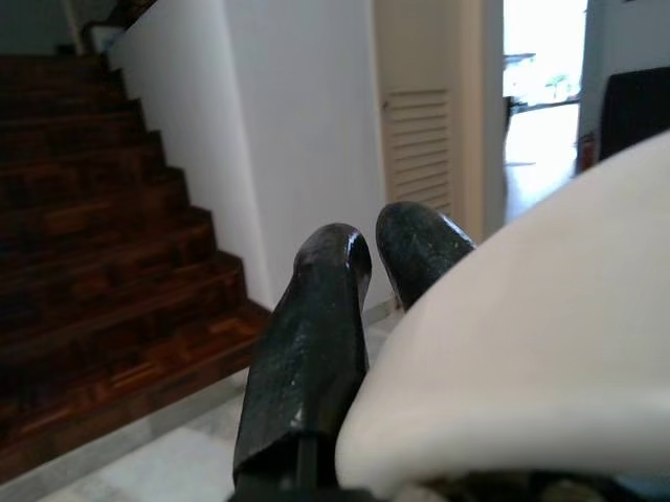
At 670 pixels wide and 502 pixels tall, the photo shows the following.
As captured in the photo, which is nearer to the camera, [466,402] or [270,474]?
[466,402]

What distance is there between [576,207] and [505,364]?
31 mm

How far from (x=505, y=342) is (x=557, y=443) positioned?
1.6cm

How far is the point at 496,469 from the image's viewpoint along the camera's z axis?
66 millimetres

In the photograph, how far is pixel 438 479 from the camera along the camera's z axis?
0.234 ft

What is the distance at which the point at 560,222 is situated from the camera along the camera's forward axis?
74 mm

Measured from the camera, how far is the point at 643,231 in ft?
0.209

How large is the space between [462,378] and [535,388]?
1.3 cm

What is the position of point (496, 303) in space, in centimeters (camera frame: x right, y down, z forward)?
(2.8, 1.1, 7.5)

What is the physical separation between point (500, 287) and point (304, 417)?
0.171 feet

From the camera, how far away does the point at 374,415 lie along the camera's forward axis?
0.083 metres

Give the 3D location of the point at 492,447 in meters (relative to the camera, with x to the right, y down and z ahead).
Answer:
(0.024, 0.031, 0.065)

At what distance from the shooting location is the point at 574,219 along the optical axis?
0.073 m

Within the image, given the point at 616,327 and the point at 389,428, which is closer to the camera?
the point at 616,327

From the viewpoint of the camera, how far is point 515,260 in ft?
0.247

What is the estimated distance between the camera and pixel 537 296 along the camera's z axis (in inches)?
2.69

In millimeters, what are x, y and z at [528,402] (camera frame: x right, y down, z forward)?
(28, 23, 61)

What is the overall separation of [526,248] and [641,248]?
1.7cm

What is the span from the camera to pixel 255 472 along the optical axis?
0.097 metres
